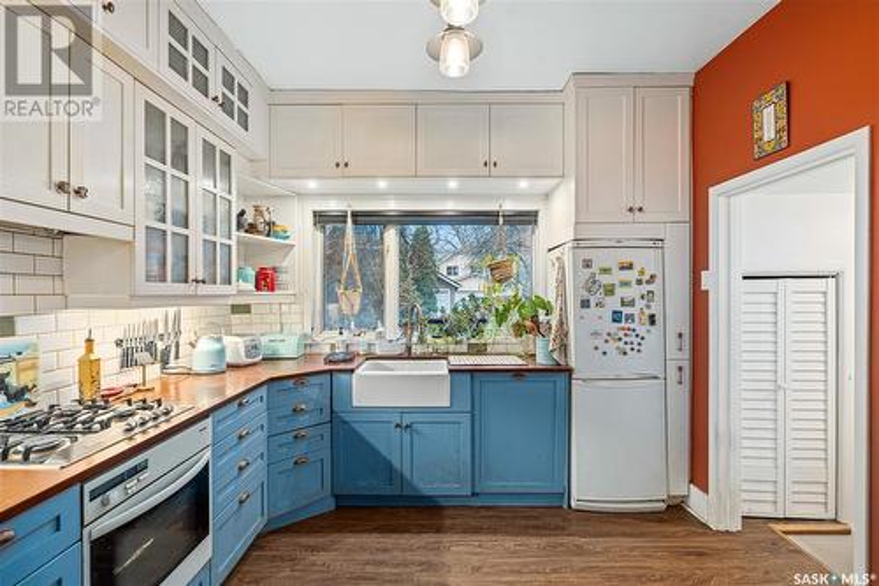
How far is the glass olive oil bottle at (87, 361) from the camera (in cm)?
197.0
